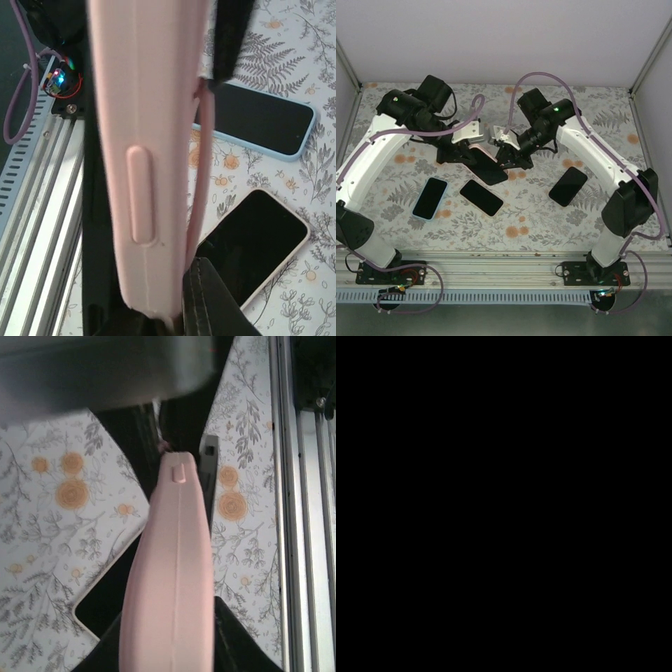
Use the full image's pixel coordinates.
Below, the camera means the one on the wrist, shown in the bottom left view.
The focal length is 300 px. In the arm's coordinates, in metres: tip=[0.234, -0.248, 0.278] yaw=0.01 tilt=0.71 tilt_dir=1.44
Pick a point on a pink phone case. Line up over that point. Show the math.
Pink phone case: at (173, 567)
Where the gripper would land: (175, 612)
Offset right in the picture ~ -0.004 m
Offset up in the picture ~ 0.012 m
Picture right, in the arm's axes = (cos(yaw), sin(yaw)) = (cos(0.01), sin(0.01)) = (1.000, 0.010)
Picture up, in the arm's axes = (-sin(yaw), cos(yaw)) = (-0.010, 1.000)
Move = offset right * picture right + offset up * picture up = -0.004 * (1.000, 0.010) + 0.012 * (-0.010, 1.000) = (-0.004, 0.012) m
New position = tip + move = (0.234, -0.248) + (-0.004, 0.012) = (0.230, -0.236) m
Distance to move = sqrt((-0.004)**2 + 0.012**2) = 0.013 m
Lined up before the move (within 0.02 m)? 0.013 < 0.02, so yes
